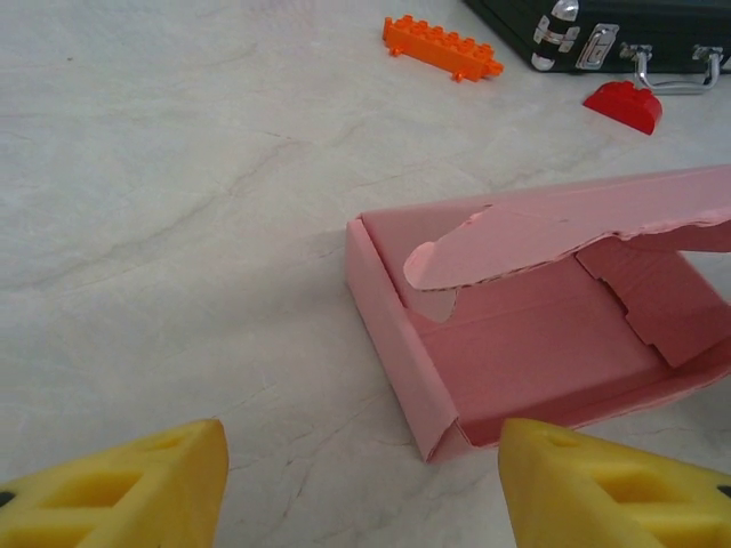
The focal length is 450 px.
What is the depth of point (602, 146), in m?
0.363
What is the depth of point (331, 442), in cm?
18.1
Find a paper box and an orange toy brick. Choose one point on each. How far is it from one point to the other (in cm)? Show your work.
Paper box: at (552, 305), depth ≈ 24.3 cm
Orange toy brick: at (465, 57), depth ≈ 39.6 cm
Offset across the image ≈ 21.0 cm
Depth offset = 39.6 − 24.3 = 15.3 cm
Straight-line distance = √(offset across the image² + depth offset²) = √(21.0² + 15.3²) = 26.0 cm
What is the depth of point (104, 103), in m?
0.306
